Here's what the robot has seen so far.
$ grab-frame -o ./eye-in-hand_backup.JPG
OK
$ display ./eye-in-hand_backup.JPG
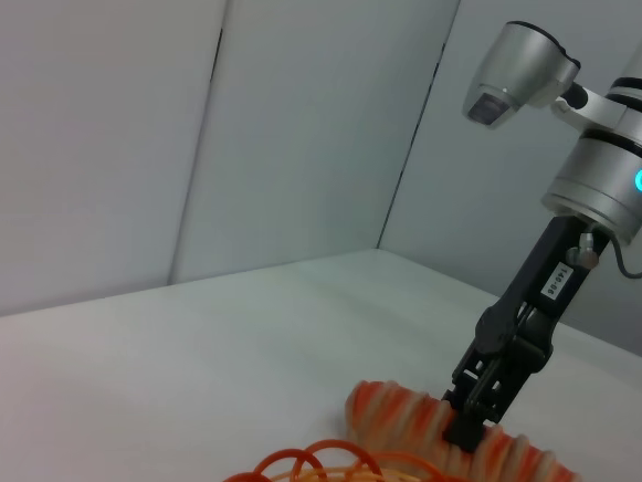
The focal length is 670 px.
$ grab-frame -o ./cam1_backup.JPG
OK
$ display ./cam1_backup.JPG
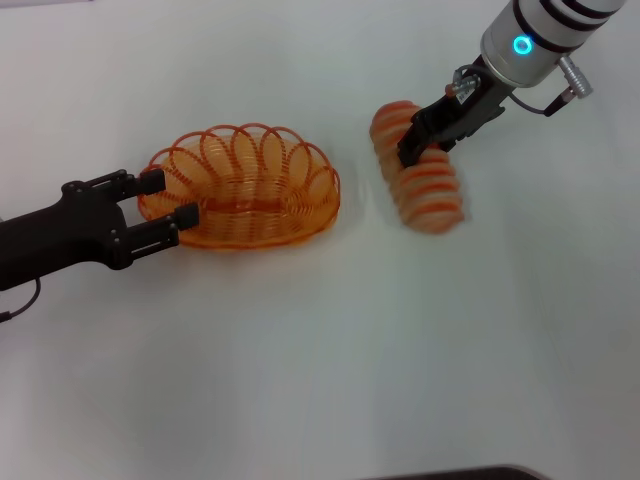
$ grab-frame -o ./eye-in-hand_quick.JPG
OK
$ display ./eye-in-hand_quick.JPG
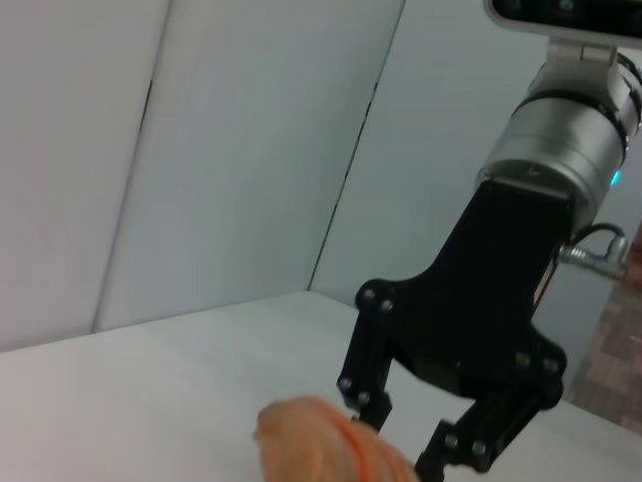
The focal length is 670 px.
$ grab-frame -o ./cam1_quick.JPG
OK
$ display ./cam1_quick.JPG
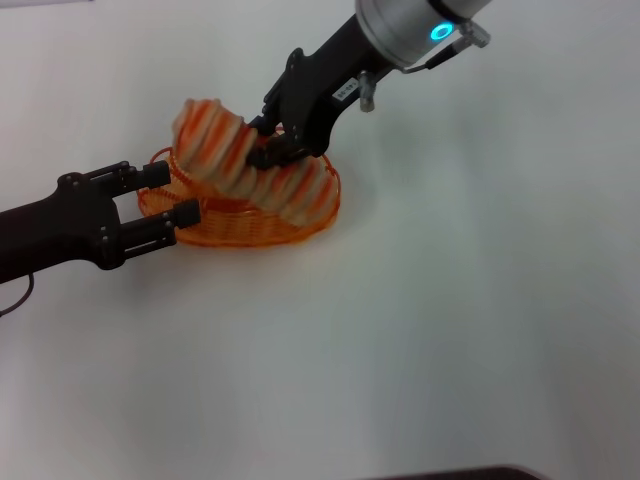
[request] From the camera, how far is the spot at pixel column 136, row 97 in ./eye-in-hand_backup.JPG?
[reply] about 47.4cm
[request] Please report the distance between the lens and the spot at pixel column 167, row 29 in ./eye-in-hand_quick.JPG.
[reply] about 52.1cm
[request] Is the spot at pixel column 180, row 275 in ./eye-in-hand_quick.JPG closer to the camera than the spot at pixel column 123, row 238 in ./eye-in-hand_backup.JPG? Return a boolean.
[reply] false
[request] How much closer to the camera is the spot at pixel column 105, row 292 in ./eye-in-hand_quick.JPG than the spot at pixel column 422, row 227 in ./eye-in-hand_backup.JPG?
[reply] 31.8cm
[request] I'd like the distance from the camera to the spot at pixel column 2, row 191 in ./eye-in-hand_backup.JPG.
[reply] about 41.7cm
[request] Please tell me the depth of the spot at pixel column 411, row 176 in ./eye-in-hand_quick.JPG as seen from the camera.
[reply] about 85.5cm
